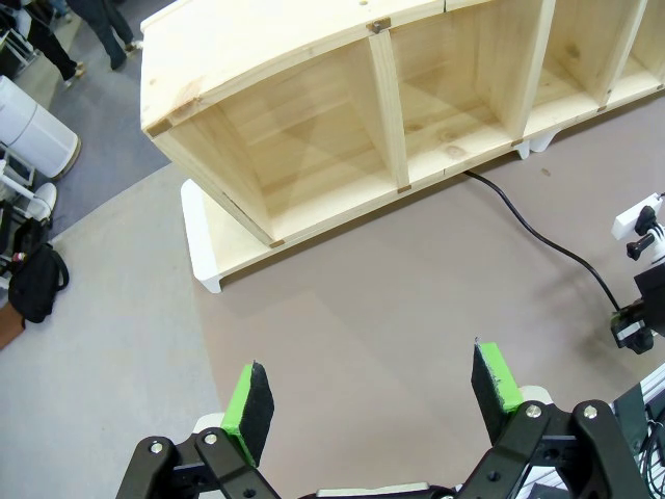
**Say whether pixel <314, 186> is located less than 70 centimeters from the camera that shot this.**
Yes.

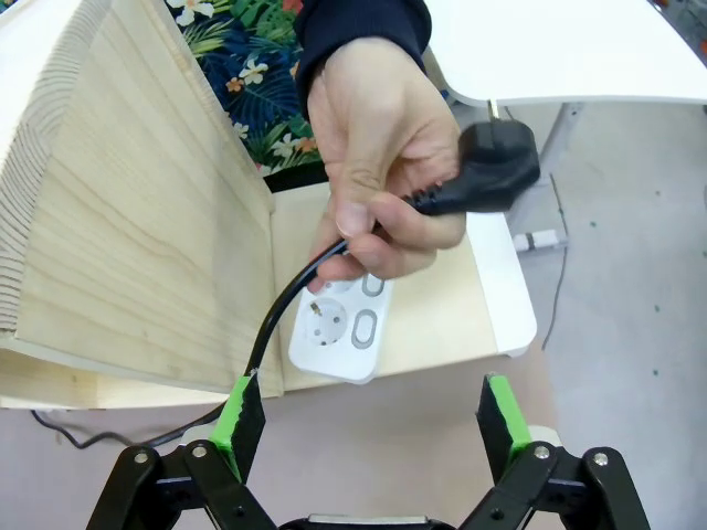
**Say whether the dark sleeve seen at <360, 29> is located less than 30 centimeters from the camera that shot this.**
Yes.

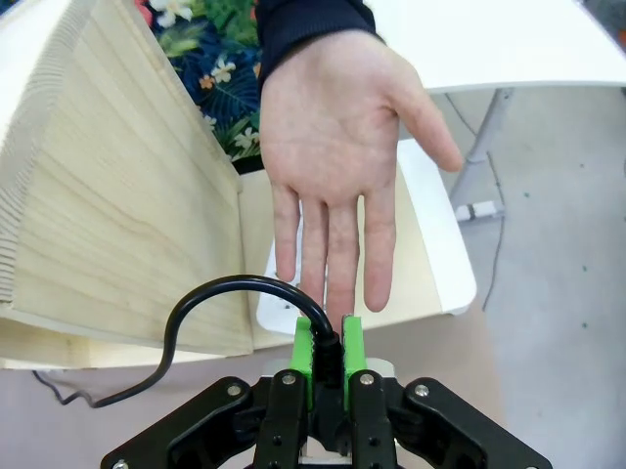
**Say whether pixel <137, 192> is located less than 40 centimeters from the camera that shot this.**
Yes.

